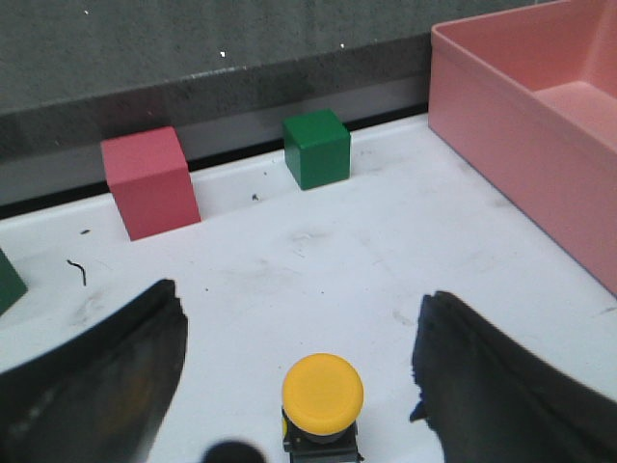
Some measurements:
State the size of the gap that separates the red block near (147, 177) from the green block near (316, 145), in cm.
9.1
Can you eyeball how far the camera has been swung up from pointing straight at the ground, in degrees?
45
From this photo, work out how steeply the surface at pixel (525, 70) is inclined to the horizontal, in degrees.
89
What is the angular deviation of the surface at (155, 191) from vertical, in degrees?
1
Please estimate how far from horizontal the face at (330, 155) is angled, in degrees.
88
